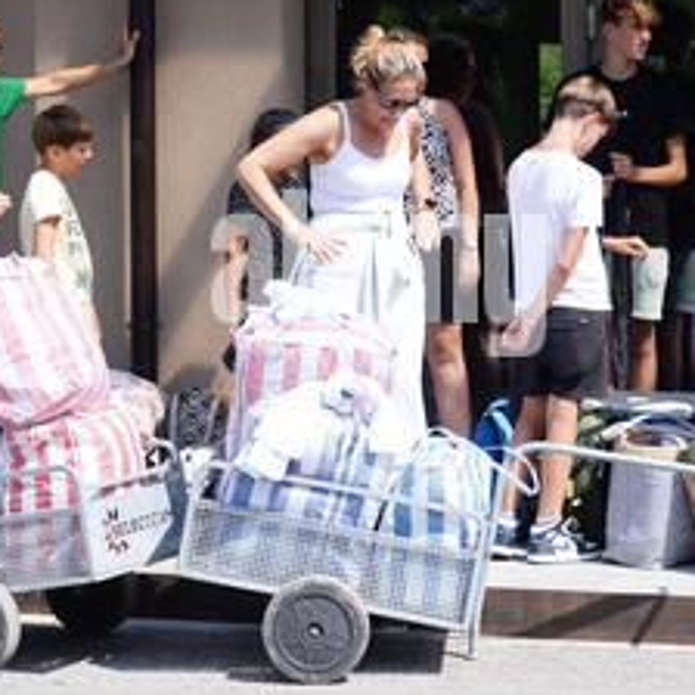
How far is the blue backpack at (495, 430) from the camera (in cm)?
850.8
